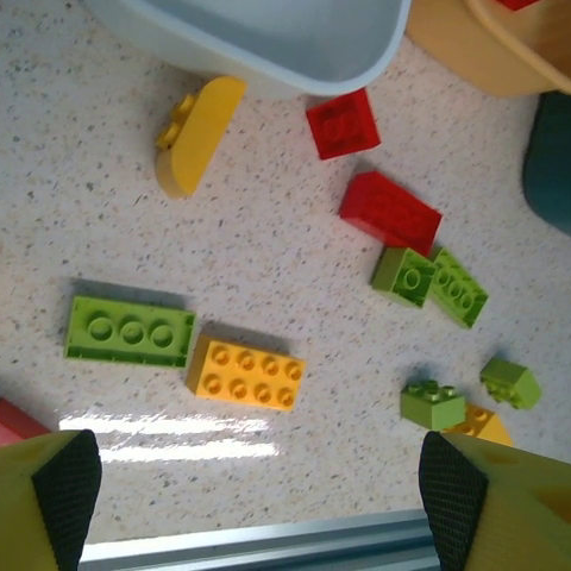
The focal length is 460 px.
Q: Say whether the metal rail at (253, 553) appears up or down from the orange brick at (245, 374) in the image.
A: Down.
Q: If the camera-carrying gripper advances 21 cm, do the fingertips stop short of the point even with the orange brick at (245, 374)? Yes or no?
A: No.
